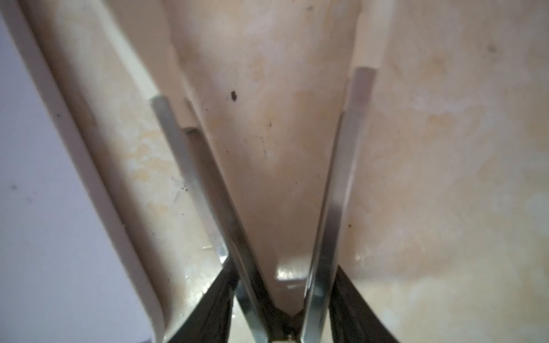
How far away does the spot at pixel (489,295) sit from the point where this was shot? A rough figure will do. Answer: about 9 centimeters
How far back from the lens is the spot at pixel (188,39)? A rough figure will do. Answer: about 9 centimeters
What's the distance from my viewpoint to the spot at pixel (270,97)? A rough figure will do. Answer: about 9 centimeters
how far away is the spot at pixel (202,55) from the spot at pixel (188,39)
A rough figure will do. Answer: about 1 centimeter
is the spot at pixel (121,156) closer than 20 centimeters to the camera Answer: yes
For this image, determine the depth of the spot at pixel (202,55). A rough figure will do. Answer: about 9 centimeters
